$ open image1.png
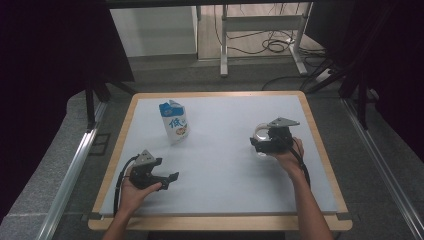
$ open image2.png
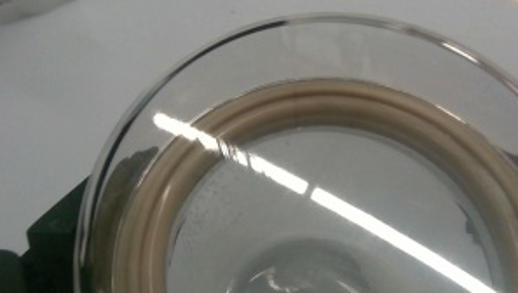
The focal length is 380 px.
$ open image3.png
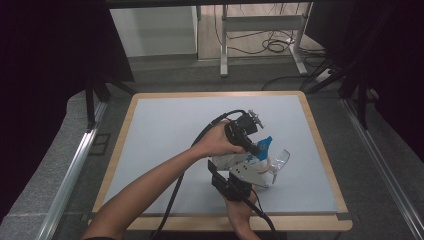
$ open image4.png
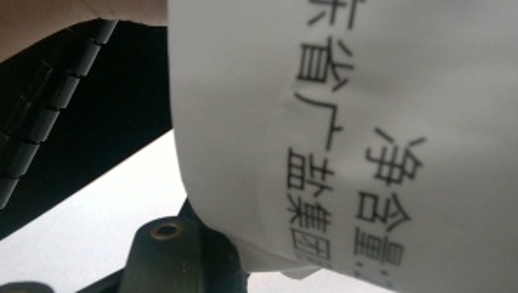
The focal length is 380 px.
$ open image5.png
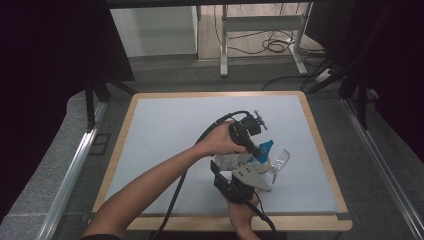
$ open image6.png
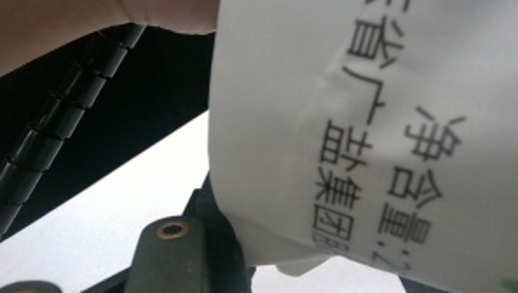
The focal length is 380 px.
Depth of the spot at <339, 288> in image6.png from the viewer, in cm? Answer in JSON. {"value_cm": 24}
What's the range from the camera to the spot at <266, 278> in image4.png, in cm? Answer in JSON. {"value_cm": 26}
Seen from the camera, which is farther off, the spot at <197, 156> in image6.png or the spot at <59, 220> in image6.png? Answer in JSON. {"value": "spot at <197, 156> in image6.png"}
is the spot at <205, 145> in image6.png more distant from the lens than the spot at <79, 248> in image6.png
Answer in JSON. {"value": true}
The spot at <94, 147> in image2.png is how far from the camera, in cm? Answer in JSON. {"value_cm": 21}
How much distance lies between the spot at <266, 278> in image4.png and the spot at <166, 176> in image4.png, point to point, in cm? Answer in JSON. {"value_cm": 19}
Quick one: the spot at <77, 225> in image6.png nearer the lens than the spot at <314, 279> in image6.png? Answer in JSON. {"value": false}
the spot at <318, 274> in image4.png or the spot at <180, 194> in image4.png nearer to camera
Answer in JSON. {"value": "spot at <318, 274> in image4.png"}
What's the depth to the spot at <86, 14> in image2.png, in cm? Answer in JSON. {"value_cm": 28}
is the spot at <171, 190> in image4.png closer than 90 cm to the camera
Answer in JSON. {"value": true}
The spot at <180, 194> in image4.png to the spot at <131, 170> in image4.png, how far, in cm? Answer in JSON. {"value_cm": 10}
